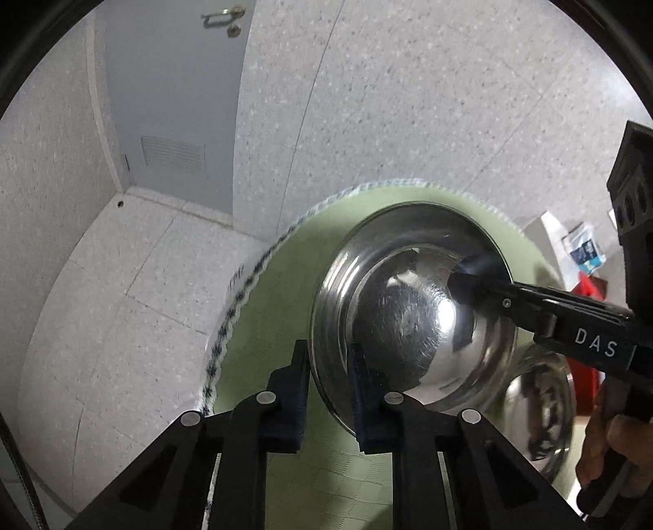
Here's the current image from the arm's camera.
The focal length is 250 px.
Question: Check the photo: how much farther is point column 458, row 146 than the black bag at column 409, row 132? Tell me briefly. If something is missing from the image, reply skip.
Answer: skip

Question: How far does the camera sit from point column 148, row 421? Tell me briefly.
Answer: Approximately 28.6 inches.

Question: Where in the image do you see a shiny steel bowl, and how far from the camera (in inches)? If something is missing from the image, reply skip.
Answer: column 412, row 322, 6.4 inches

